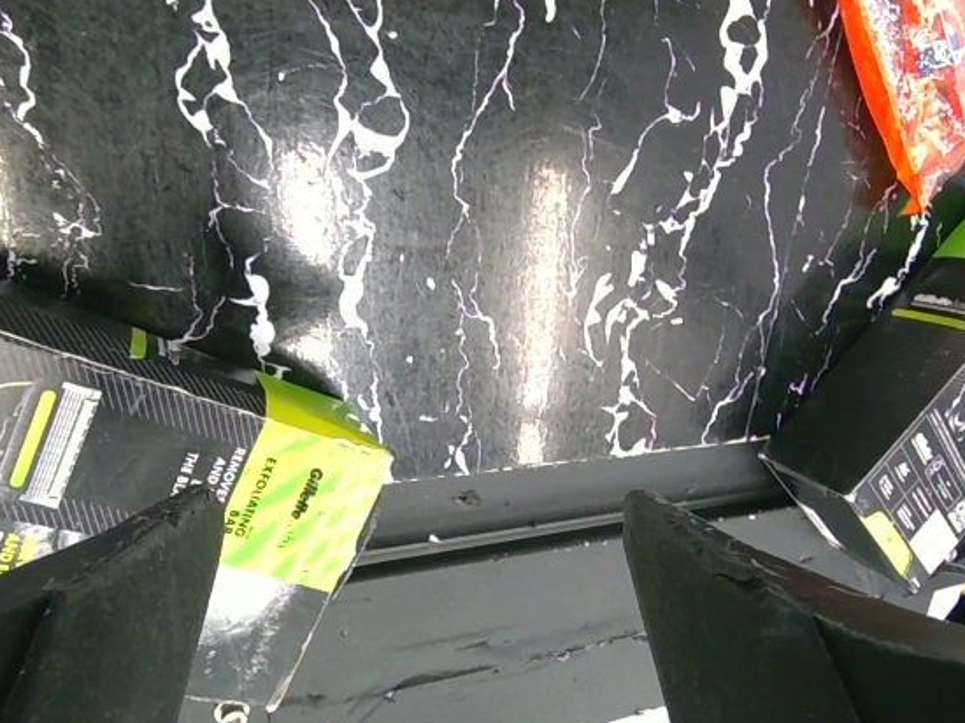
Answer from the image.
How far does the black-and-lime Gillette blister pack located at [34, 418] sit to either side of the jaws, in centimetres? left 10.1
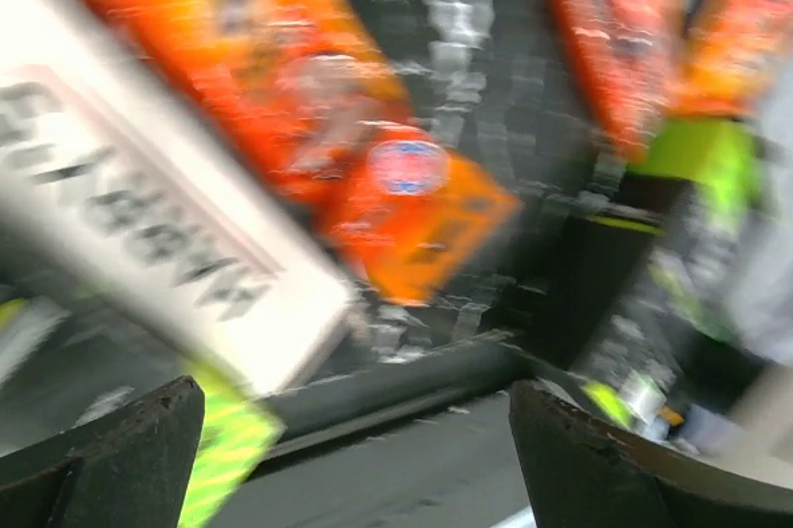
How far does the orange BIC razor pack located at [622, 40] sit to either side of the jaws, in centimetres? right 13.6
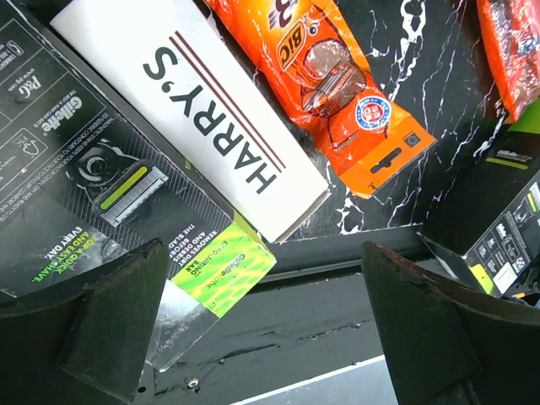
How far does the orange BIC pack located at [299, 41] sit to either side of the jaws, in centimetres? right 1.8
